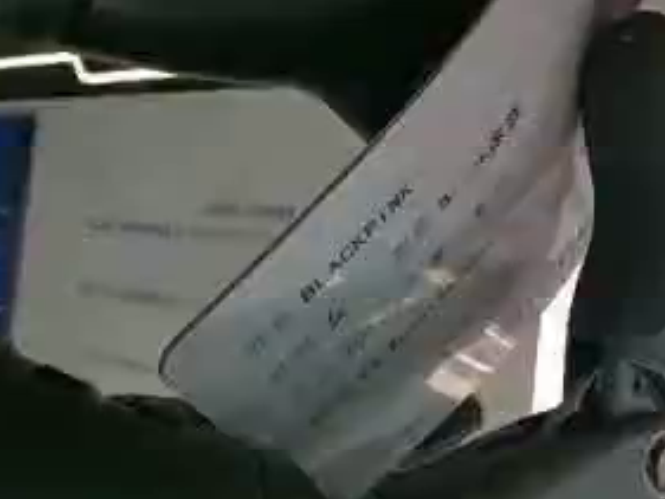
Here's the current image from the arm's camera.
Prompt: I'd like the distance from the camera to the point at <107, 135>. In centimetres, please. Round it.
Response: 394 cm, roughly.

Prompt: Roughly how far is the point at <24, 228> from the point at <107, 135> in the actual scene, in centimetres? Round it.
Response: It's about 54 cm.

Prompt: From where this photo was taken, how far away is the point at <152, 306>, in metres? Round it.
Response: It's 3.75 m away.

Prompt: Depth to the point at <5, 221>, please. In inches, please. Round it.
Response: Close to 163 in.

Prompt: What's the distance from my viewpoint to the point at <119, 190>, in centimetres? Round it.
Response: Approximately 389 cm.

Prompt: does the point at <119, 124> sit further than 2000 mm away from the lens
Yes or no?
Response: Yes.

